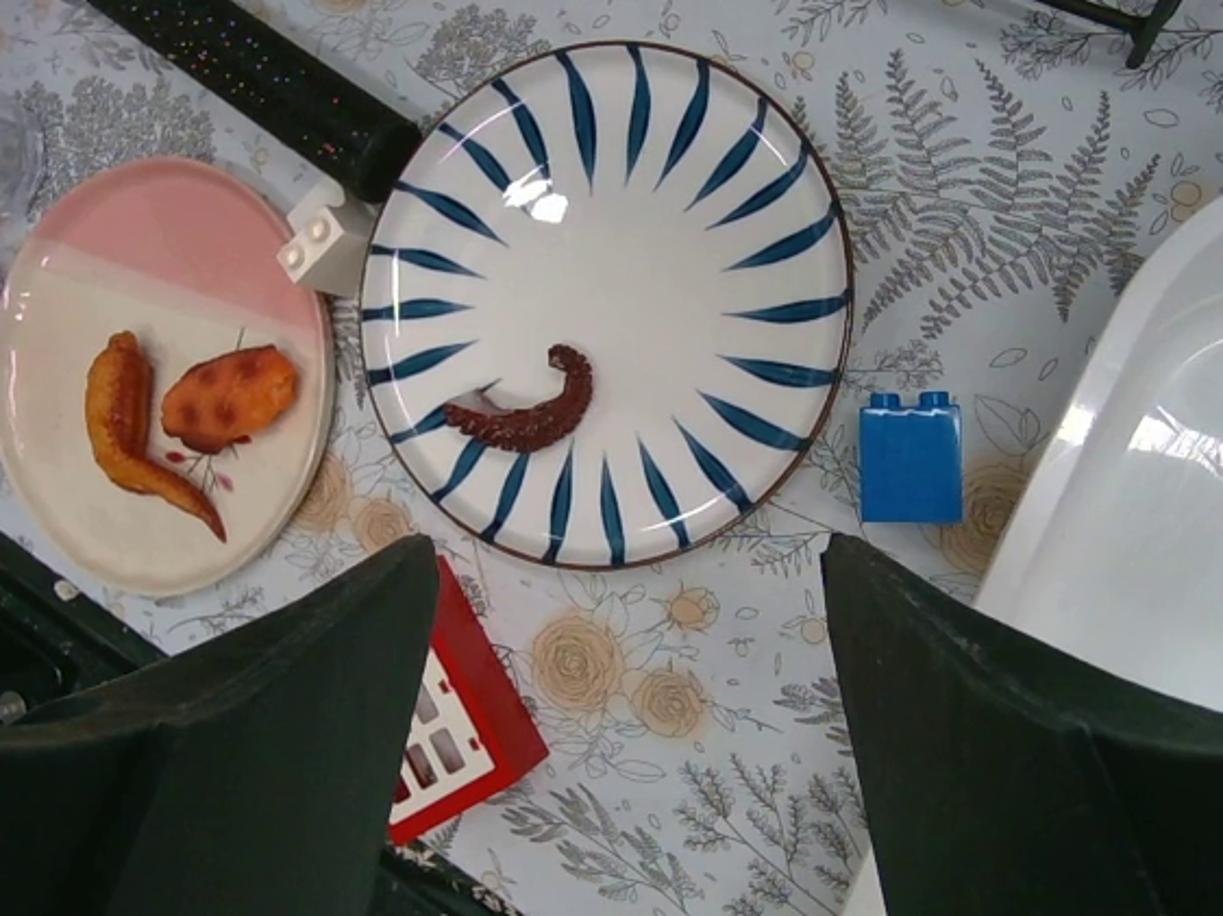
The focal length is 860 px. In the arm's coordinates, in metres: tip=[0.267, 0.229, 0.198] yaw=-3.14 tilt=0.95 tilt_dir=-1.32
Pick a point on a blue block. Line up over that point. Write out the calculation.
Blue block: pixel (908, 444)
Going straight down, the gripper lands at: (794, 512)
Offset right in the picture: about 0.042 m
Offset up in the picture: about 0.024 m
Picture right, in the arm's axes = (cos(yaw), sin(yaw)) = (cos(-3.14), sin(-3.14)) = (-1.000, -0.002)
Picture up, in the arm's axes = (-sin(yaw), cos(yaw)) = (0.002, -1.000)
Move = offset right * picture right + offset up * picture up = 0.042 * (-1.000, -0.002) + 0.024 * (0.002, -1.000) = (-0.042, -0.024) m
Target = tip + move = (0.267, 0.229) + (-0.042, -0.024) = (0.225, 0.205) m
Length of the move = sqrt((-0.042)^2 + (-0.024)^2) = 0.048 m
Already lined up (within 0.02 m)? 0.048 >= 0.02, so no
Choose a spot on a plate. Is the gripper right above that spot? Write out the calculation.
Plate: pixel (619, 205)
Going straight down, the gripper lands at: (794, 512)
Offset right in the picture: about -0.067 m
Offset up in the picture: about 0.119 m
Picture right, in the arm's axes = (cos(yaw), sin(yaw)) = (cos(-3.14), sin(-3.14)) = (-1.000, -0.002)
Picture up, in the arm's axes = (-sin(yaw), cos(yaw)) = (0.002, -1.000)
Move = offset right * picture right + offset up * picture up = -0.067 * (-1.000, -0.002) + 0.119 * (0.002, -1.000) = (0.067, -0.119) m
Target = tip + move = (0.267, 0.229) + (0.067, -0.119) = (0.334, 0.110) m
Length of the move = sqrt(0.067^2 + (-0.119)^2) = 0.137 m
Lined up (within 0.02 m)? 0.137 >= 0.02, so no
